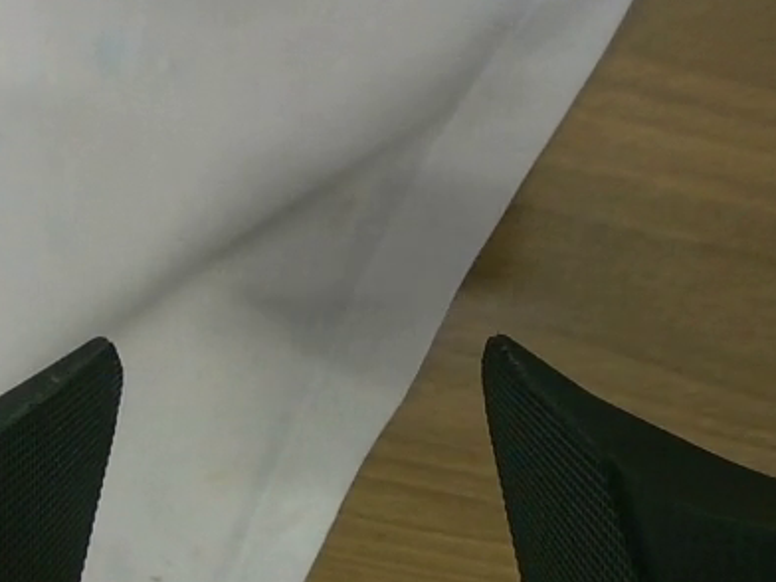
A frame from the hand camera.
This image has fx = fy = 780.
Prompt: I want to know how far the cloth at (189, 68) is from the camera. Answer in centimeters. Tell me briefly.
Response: Seen from the camera, the cloth at (189, 68) lies at a depth of 16.4 cm.

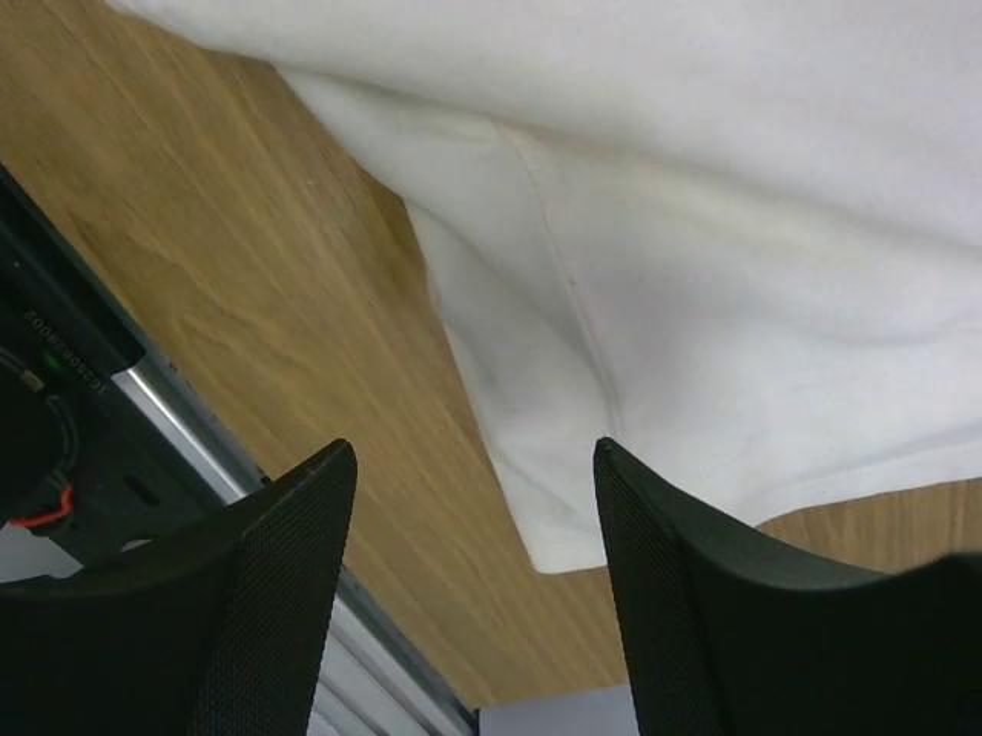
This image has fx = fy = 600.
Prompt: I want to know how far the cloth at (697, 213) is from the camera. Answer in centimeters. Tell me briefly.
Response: Seen from the camera, the cloth at (697, 213) lies at a depth of 15.9 cm.

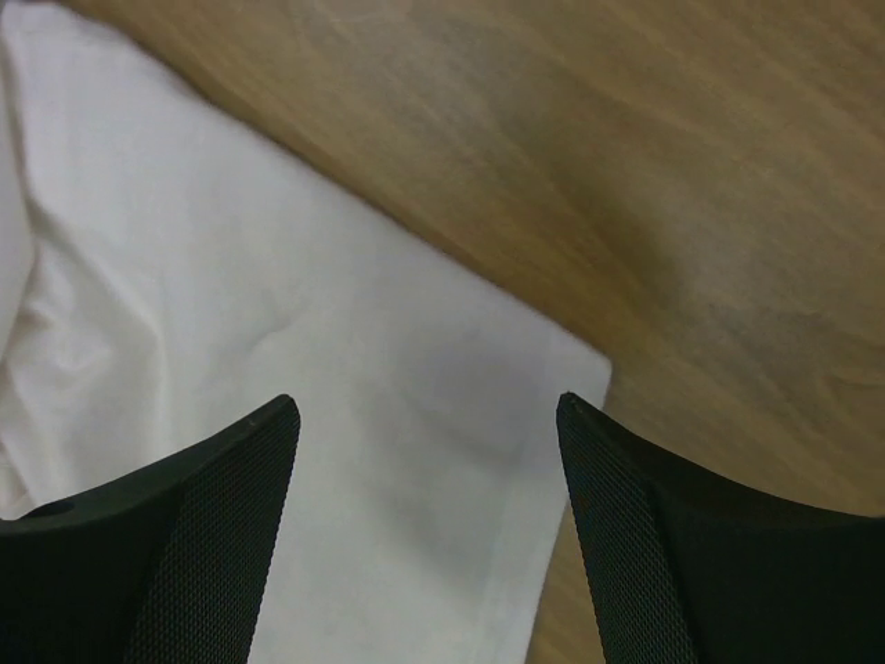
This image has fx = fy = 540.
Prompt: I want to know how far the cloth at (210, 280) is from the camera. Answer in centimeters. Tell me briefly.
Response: Seen from the camera, the cloth at (210, 280) lies at a depth of 20.6 cm.

